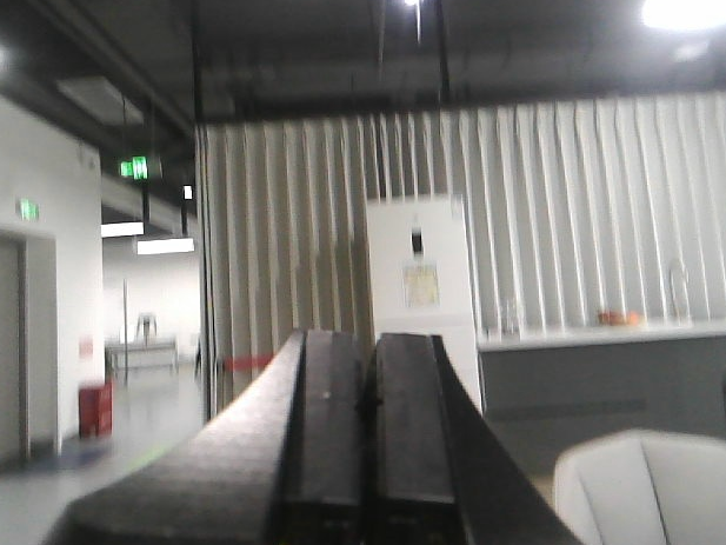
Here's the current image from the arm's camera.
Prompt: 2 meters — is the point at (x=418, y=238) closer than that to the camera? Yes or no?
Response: No

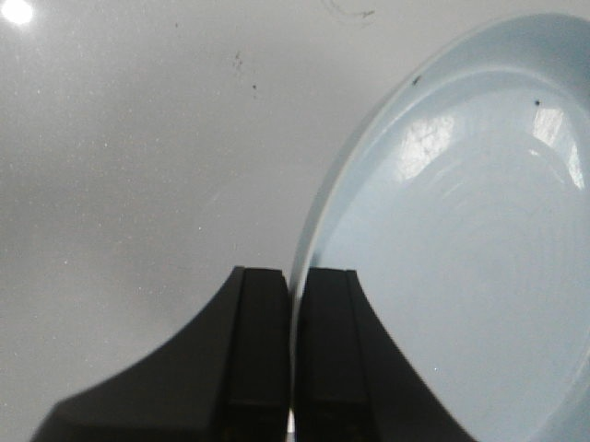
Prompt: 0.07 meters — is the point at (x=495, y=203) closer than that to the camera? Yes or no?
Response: No

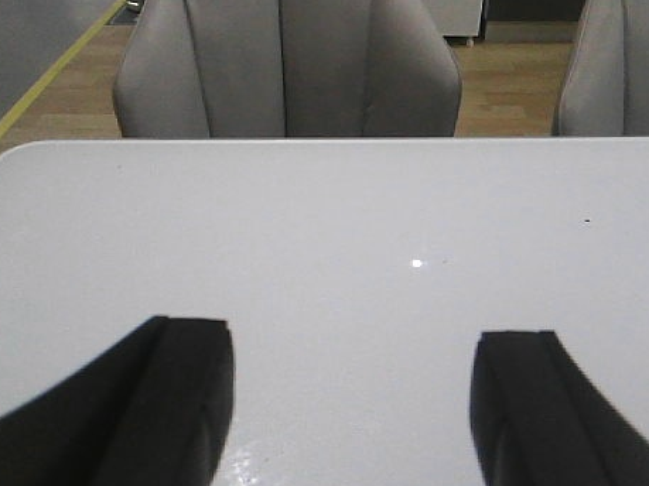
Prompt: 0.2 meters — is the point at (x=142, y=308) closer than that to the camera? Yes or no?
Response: No

